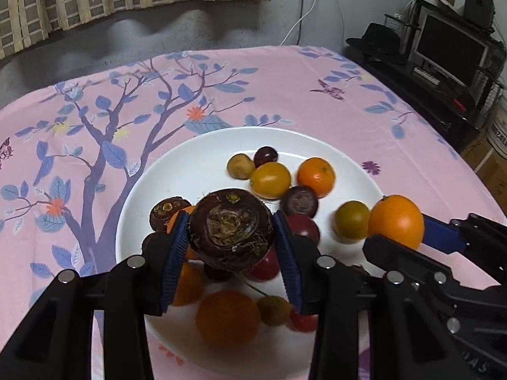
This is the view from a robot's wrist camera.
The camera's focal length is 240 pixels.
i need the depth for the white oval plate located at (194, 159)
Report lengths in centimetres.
25.7 cm.
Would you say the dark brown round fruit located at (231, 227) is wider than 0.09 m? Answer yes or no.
no
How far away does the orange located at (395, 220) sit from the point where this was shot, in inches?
I'd say 4.0 in.
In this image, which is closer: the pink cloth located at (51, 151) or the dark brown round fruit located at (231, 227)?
The dark brown round fruit is closer.
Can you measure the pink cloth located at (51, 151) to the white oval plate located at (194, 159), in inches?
Around 8.6 in, point to point.
